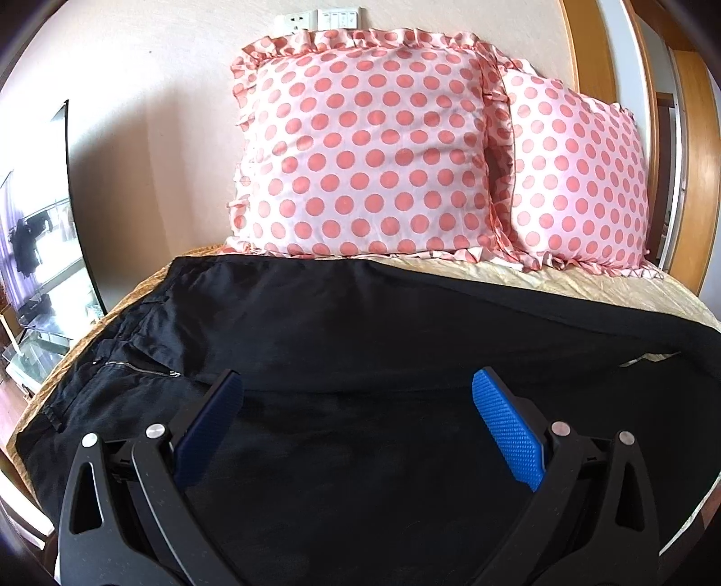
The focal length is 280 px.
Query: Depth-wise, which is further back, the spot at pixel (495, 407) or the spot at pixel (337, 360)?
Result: The spot at pixel (337, 360).
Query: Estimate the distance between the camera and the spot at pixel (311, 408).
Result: About 182 mm.
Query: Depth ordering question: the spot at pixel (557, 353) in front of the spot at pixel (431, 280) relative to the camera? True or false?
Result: True.
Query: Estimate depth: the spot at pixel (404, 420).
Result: About 173 mm.
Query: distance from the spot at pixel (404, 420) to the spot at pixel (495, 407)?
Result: About 99 mm.
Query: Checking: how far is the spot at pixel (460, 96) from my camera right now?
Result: About 357 mm.
